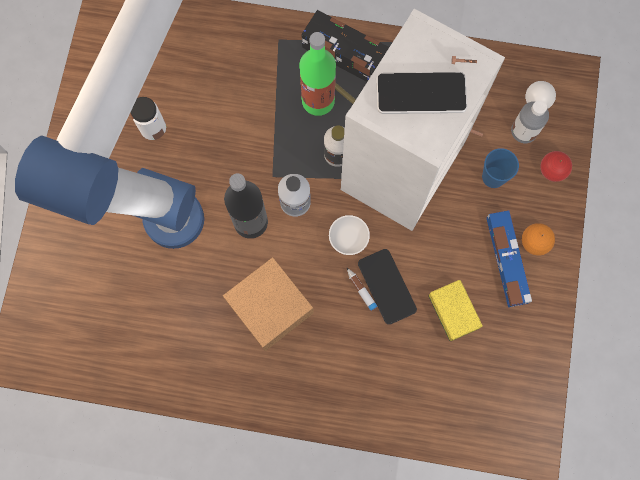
The z-distance from the camera to the bowl at (349, 235) is 1.85 m.
A straight line from the bottle at (246, 207) to the cup at (499, 167) would be 0.60 m long.
The distance between the lens and the cup at (499, 167) is 1.88 m.
The direct distance between the bowl at (349, 235) and the jar at (148, 118) works out to 0.50 m.
